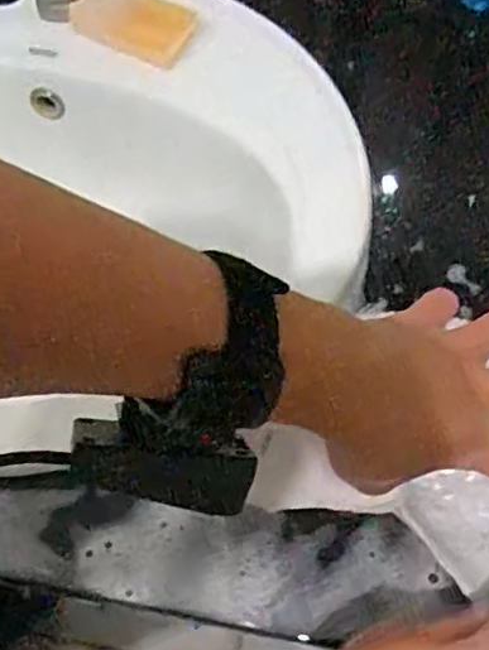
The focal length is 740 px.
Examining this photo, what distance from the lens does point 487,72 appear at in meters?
0.678

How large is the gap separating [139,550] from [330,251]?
0.245 metres

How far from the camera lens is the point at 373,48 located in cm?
68.2

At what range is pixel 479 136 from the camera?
71.2cm

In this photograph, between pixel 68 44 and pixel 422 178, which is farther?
pixel 422 178

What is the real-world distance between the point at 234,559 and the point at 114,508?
0.078 meters

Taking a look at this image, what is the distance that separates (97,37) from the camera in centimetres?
60.4

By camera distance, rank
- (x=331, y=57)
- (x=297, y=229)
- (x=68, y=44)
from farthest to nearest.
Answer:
(x=331, y=57) → (x=68, y=44) → (x=297, y=229)

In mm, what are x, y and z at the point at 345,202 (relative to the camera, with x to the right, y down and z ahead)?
(74, -89, 537)

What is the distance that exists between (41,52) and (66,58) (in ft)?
0.068

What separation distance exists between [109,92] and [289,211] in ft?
0.579

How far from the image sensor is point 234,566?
42.5 cm

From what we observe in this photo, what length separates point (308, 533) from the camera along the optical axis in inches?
17.04

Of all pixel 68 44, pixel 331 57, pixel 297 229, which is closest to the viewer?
pixel 297 229

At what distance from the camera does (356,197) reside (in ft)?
1.751

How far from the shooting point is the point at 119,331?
252mm

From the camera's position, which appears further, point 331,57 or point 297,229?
point 331,57

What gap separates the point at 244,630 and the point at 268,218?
11.57 inches

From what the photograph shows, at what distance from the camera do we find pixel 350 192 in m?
0.536

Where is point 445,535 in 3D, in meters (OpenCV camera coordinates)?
(0.118, 0.124, 0.421)

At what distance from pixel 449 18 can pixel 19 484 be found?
522 mm

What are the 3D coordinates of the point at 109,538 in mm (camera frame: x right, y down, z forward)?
(-79, 126, 435)
